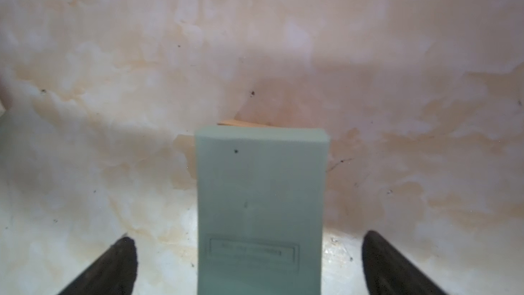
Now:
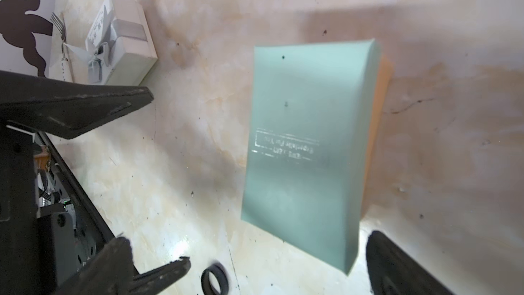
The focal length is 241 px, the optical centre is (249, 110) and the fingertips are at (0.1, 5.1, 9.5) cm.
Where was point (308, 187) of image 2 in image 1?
[282, 294]
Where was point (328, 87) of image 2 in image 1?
[292, 185]
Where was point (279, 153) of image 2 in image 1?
[242, 260]
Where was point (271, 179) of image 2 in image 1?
[235, 291]
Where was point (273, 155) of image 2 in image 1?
[235, 263]
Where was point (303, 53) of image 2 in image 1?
[259, 147]
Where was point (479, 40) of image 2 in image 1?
[379, 111]
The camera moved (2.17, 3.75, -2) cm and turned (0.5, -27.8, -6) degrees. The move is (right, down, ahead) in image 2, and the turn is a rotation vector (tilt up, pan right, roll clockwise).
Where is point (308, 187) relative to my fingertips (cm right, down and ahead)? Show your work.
In image 1: (282, 294)
Lens distortion: small
Without the rotation = (282, 294) rotated by (-0.5, 27.8, 6) degrees = (396, 343)
Parallax in y = 343 - 187 = 156 px
Pixels from centre = 343 - 110 = 233 px
Depth = (focal length × move down - pixels from centre × move ahead) / parallax = (241 × 3.75 - 233 × (-2)) / 156 = (903.75 - (-466)) / 156 = 1369.75 / 156 = 8.8 cm
Right of the camera ≈ 2.2 cm
Down from the camera ≈ 2.6 cm
From the fingertips = (right, down, depth) - fingertips = (2.2, 2.6, 8.8) - (0.1, 5.1, 9.5) = (2.1, -2.5, -0.7) cm
Would the fingertips close on that exact spot? no
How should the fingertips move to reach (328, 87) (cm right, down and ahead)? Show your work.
In image 1: (292, 185)
Lens distortion: small
Without the rotation = (292, 185) rotated by (-0.5, 27.8, 6) degrees = (425, 218)
Parallax in y = 218 - 87 = 131 px
Pixels from centre = 218 - 110 = 108 px
Depth = (focal length × move down - pixels from centre × move ahead) / parallax = (241 × 3.75 - 108 × (-2)) / 131 = (903.75 - (-216)) / 131 = 1119.75 / 131 = 8.5 cm
Right of the camera = (x - centre x) × depth / focal length = (328 - 249) × 8.5 / 241 = 2.8 cm
Down from the camera = (y - centre y) × depth / focal length = (87 - 110) × 8.5 / 241 = -0.8 cm
From the fingertips = (right, down, depth) - fingertips = (2.8, -0.8, 8.5) - (0.1, 5.1, 9.5) = (2.7, -5.9, -1.0) cm
Would the fingertips close on that exact spot? no
